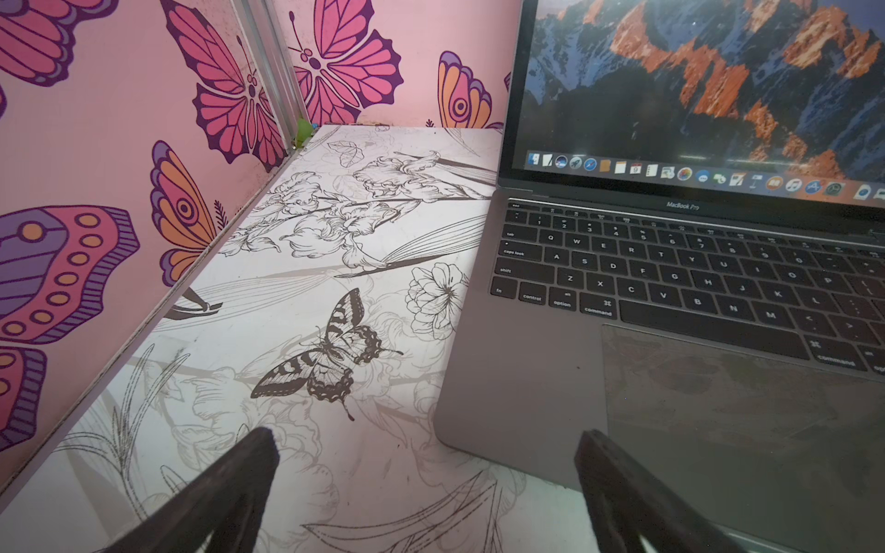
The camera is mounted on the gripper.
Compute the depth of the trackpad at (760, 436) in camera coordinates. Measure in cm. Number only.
14.8
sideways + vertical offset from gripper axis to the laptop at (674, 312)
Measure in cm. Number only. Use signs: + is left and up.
(-15.4, -2.0)
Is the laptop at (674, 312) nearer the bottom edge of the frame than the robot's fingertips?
no
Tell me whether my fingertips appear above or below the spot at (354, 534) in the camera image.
above
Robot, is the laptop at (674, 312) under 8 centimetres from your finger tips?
no
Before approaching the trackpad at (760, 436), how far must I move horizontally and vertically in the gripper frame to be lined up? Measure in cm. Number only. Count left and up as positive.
(-15.9, -4.5)
